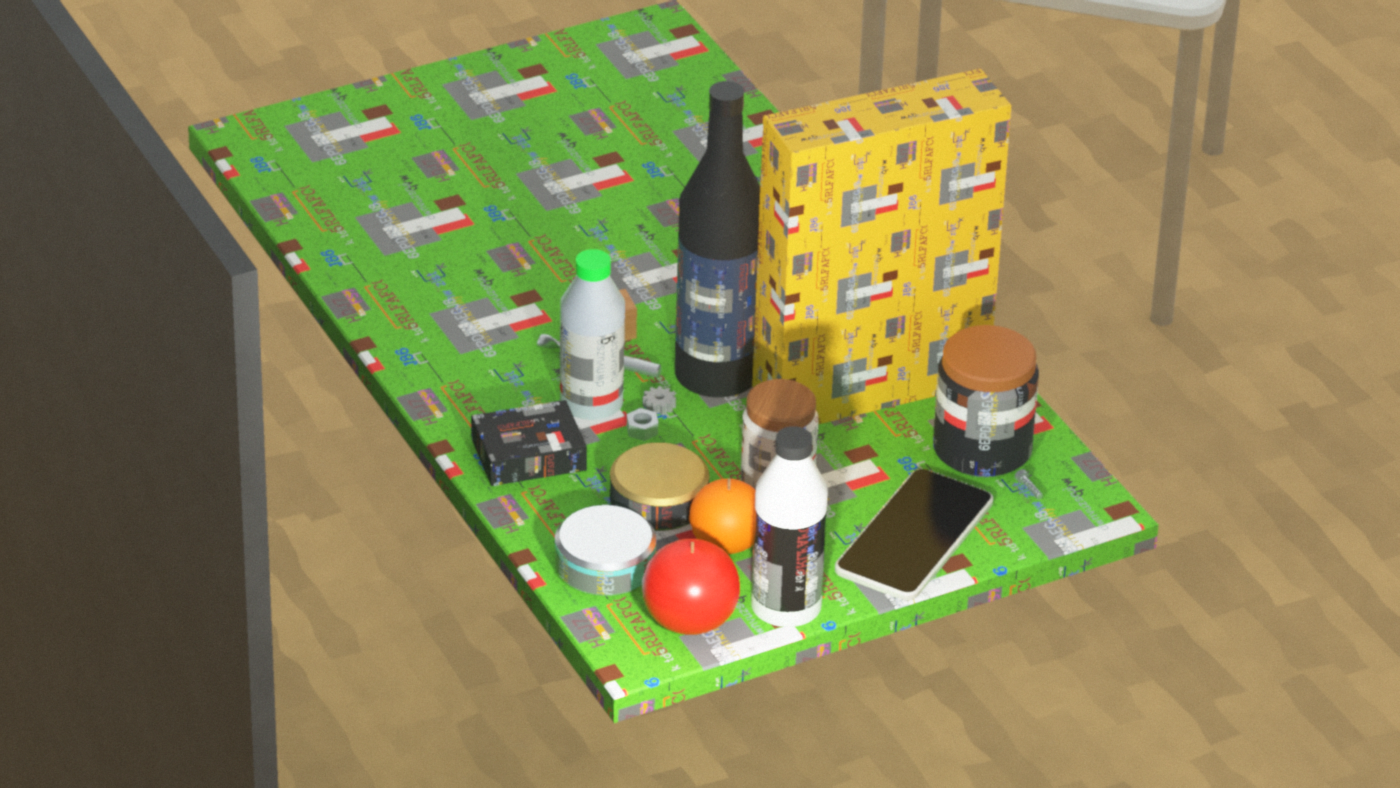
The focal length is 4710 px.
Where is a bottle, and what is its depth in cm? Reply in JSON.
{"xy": [718, 258], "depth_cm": 406.9}
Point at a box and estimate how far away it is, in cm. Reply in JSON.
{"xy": [528, 443], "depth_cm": 405.8}
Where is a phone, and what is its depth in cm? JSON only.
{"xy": [914, 534], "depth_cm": 400.5}
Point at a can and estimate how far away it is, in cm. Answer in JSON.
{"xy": [658, 483], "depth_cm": 400.8}
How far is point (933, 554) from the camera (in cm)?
398.4
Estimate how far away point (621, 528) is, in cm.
395.9
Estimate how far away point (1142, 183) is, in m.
6.01
